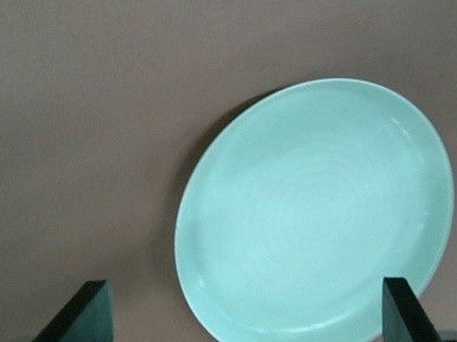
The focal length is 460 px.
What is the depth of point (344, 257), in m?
0.308
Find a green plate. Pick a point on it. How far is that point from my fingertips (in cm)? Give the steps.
Where the fingertips would meet: pixel (249, 288), depth ≈ 16.4 cm
Green plate: pixel (316, 217), depth ≈ 29.4 cm
Ahead = object depth − fingertip depth = 29.4 − 16.4 = 13.0 cm
Right of the fingertips ≈ 3.5 cm
Down from the fingertips ≈ 0.4 cm
Distance = √(ahead² + right² + down²) = √(13.0² + 3.5² + 0.4²) = 13.5 cm
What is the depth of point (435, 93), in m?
0.310
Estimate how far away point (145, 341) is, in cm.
27.3
